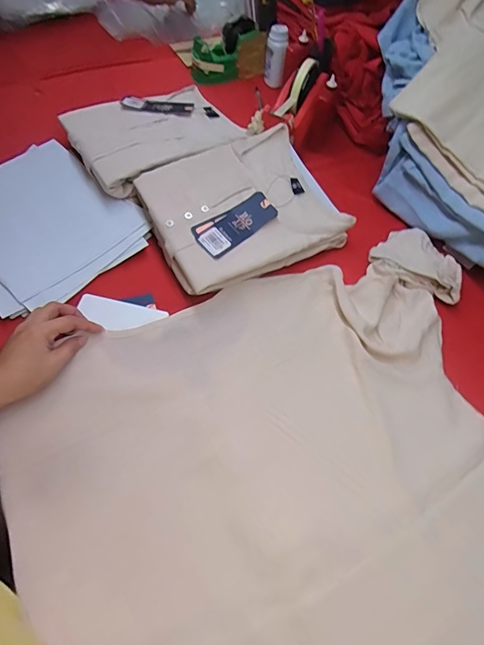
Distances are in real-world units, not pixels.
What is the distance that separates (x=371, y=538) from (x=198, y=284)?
341 mm

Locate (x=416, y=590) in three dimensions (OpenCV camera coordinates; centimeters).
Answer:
(16.7, 25.6, 37.2)

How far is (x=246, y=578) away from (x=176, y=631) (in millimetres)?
75

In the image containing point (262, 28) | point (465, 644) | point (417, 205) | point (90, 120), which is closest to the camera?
point (465, 644)

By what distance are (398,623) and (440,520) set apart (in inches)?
4.11

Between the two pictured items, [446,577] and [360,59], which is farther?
[360,59]

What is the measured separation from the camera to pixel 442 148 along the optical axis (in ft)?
1.728

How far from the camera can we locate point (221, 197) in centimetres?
55.3

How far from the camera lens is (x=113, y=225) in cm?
64.3

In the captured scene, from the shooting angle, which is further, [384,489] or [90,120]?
[90,120]

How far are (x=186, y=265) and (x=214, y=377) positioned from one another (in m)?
0.152

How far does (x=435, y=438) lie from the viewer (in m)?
0.450

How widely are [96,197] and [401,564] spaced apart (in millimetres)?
640

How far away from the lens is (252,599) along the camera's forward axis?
35.9cm

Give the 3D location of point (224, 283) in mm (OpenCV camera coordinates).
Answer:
(-23, -52, 518)

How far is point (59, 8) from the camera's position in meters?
0.853

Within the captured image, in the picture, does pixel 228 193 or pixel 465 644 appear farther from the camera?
pixel 228 193

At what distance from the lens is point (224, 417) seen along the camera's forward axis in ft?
1.490

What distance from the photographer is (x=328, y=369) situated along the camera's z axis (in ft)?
1.587

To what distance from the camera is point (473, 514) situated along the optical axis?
411 mm

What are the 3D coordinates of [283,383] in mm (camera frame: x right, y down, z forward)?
(51, 75, 476)

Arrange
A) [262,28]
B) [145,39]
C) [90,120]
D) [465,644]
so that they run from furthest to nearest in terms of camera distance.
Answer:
[145,39] > [262,28] > [90,120] > [465,644]

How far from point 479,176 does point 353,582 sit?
1.661 ft
